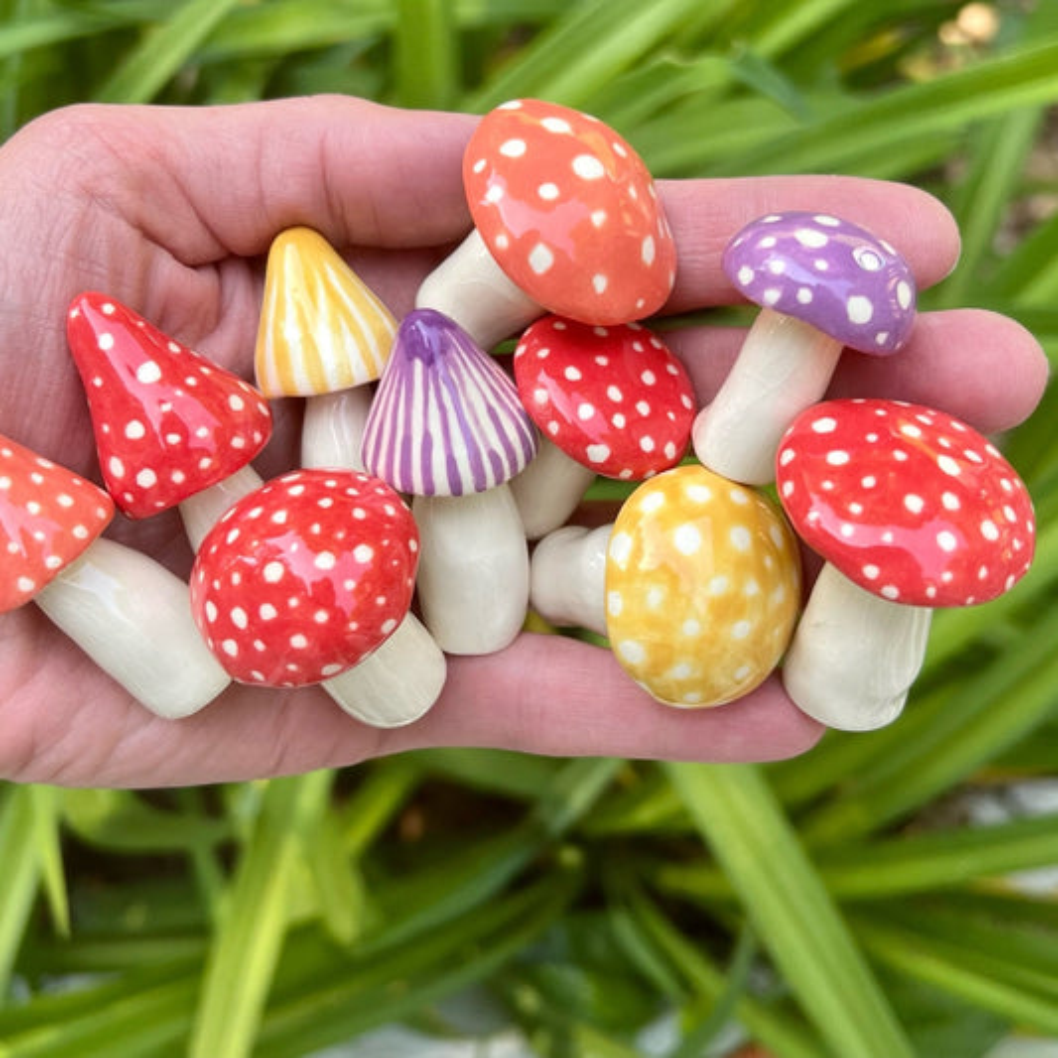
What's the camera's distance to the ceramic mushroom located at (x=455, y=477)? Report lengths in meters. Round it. 0.23
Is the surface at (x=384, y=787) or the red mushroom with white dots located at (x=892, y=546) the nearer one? red mushroom with white dots located at (x=892, y=546)
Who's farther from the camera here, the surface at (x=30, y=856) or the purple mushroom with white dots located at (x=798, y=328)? surface at (x=30, y=856)
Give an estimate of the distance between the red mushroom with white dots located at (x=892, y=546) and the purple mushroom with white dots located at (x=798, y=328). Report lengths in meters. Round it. 0.04
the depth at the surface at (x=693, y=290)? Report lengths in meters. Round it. 0.25
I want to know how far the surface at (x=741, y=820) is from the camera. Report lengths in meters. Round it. 0.27
